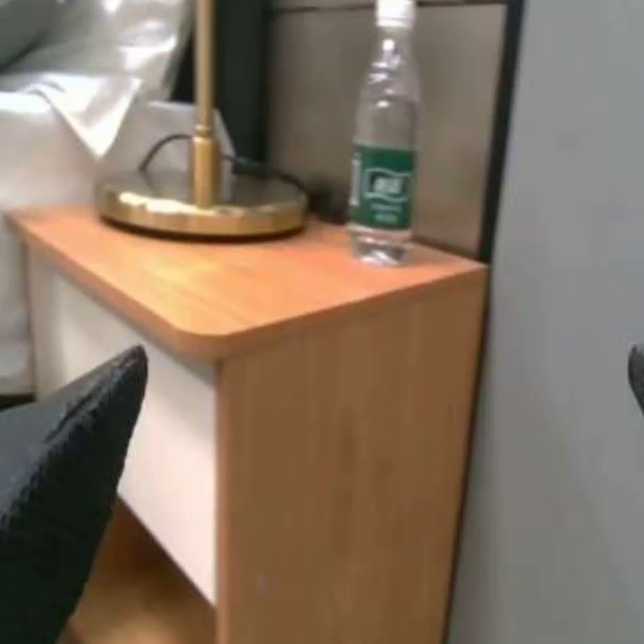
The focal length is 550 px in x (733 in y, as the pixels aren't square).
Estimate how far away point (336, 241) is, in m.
0.599
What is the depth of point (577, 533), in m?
0.542
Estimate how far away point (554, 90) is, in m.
0.504
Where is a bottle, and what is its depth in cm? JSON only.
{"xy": [384, 136], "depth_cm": 51.0}
